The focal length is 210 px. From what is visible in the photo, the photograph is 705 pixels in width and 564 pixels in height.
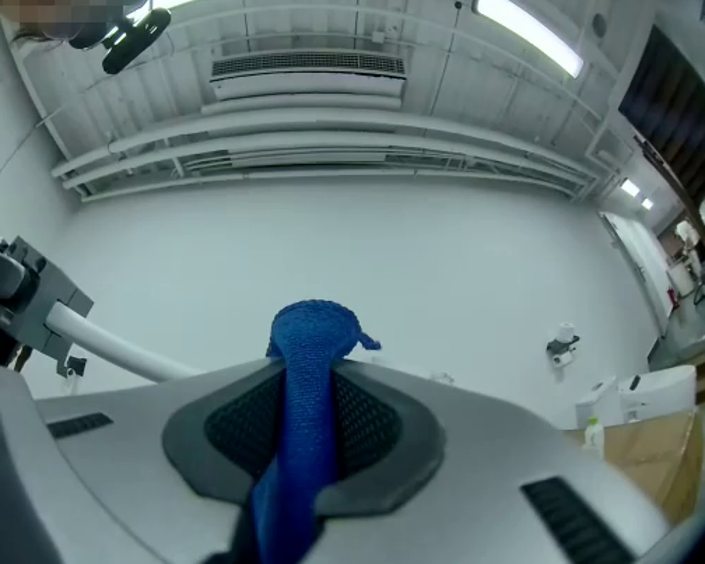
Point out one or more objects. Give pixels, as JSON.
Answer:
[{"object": "handle", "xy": [130, 356]}, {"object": "cloth", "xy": [301, 442]}]

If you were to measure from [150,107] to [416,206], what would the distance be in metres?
2.339

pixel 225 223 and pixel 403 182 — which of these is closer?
pixel 225 223

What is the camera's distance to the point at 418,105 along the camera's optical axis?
1.411 meters

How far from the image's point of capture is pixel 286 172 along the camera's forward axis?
1.393 m

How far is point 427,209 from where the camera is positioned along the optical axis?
5.033 feet

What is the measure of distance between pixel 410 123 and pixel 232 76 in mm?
1226

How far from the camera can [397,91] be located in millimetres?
1136

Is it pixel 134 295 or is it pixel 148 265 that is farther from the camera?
pixel 148 265

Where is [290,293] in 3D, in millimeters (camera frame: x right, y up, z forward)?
(-320, -62, 1062)

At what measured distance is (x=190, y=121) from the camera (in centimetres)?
90.6

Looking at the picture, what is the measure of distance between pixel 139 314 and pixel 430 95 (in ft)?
8.537

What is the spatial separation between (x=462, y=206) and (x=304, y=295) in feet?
4.778

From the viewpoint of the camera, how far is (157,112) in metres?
0.920

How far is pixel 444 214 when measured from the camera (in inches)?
60.49

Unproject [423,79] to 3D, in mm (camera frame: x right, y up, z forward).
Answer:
(634, 1534, 1208)

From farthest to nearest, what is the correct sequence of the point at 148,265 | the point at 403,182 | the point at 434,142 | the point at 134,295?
the point at 403,182, the point at 434,142, the point at 148,265, the point at 134,295

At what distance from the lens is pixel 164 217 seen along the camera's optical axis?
1.148 meters
